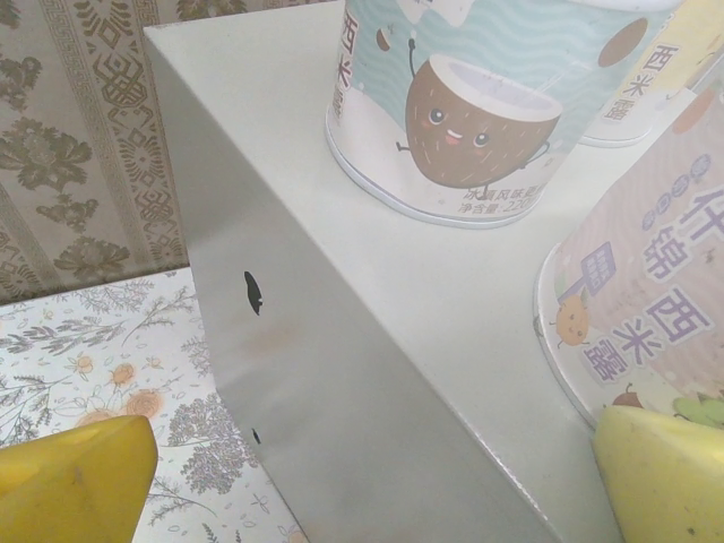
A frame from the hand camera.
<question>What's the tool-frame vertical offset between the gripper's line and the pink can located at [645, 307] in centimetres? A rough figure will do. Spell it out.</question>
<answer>three centimetres up</answer>
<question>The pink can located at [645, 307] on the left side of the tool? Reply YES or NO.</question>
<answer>NO</answer>
